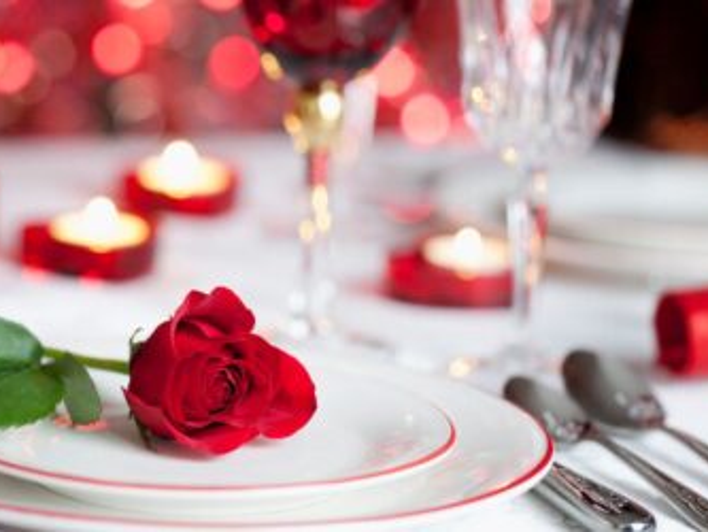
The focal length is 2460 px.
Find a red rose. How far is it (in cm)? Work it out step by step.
Pixel: (215, 379)
Opposite edges: (132, 356), (315, 405)
Size in the image = sqrt((315 - 132)^2 + (405 - 356)^2) = 189 px
Actual size ≈ 6.3 cm
Distance from the camera = focal length * actual size / size in the image = 2460 * 6.3 / 189 = 82.0 cm
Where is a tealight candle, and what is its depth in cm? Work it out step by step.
Pixel: (92, 243)
Opposite edges: (24, 243), (152, 243)
Size in the image = 152 - 24 = 128 px
Actual size ≈ 6.4 cm
Distance from the camera = focal length * actual size / size in the image = 2460 * 6.4 / 128 = 123.0 cm
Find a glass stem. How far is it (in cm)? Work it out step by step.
Pixel: (315, 250)
Opposite edges: (311, 335), (319, 150)
Size in the image = sqrt((319 - 311)^2 + (335 - 150)^2) = 185 px
Actual size ≈ 8.5 cm
Distance from the camera = focal length * actual size / size in the image = 2460 * 8.5 / 185 = 113.0 cm
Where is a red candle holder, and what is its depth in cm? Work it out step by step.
Pixel: (443, 284)
Opposite edges: (385, 271), (509, 296)
Size in the image = sqrt((509 - 385)^2 + (296 - 271)^2) = 126 px
Actual size ≈ 6.1 cm
Distance from the camera = focal length * actual size / size in the image = 2460 * 6.1 / 126 = 119.1 cm
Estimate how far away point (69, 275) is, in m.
1.232
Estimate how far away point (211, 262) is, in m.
1.285
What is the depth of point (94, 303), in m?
1.181
